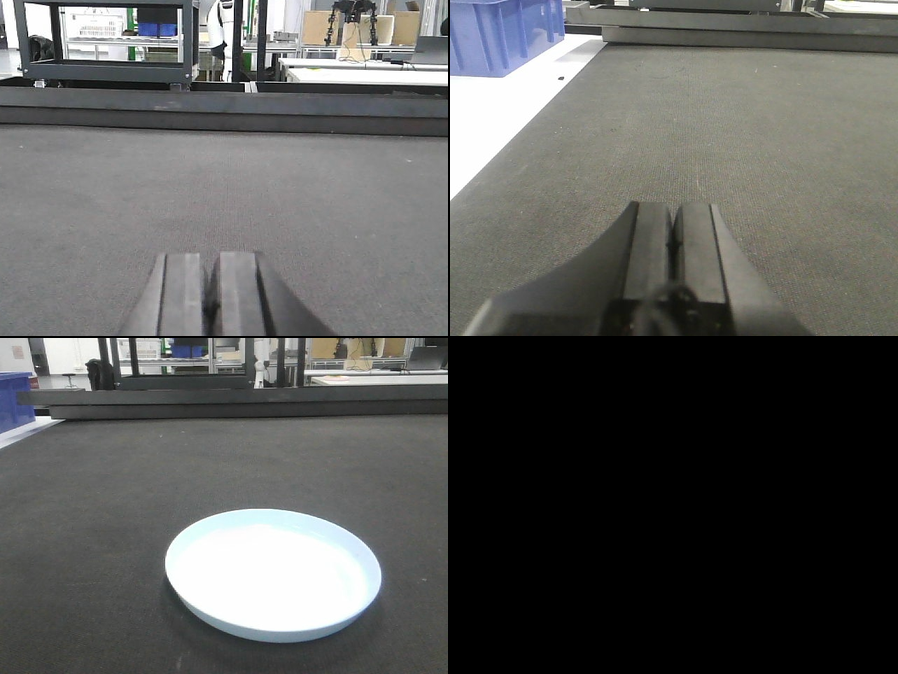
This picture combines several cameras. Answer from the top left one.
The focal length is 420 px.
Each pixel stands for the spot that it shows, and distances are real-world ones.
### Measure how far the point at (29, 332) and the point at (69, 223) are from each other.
19.3 cm

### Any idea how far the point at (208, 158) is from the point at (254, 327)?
67.0 cm

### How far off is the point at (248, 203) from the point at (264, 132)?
43.5 cm

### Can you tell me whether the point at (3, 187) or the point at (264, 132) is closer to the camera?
the point at (3, 187)

